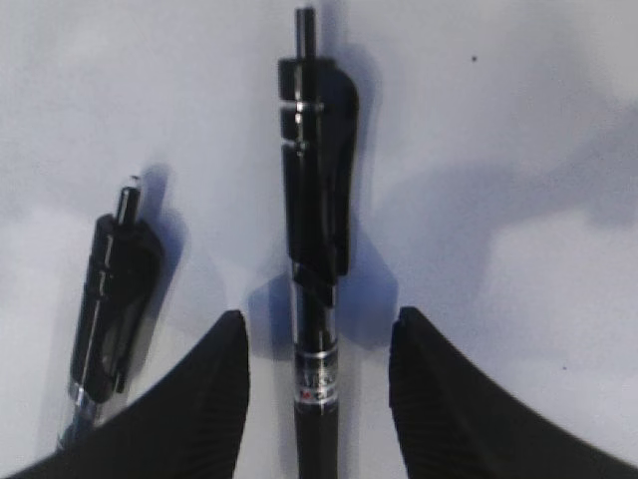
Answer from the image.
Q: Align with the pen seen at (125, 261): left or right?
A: Left.
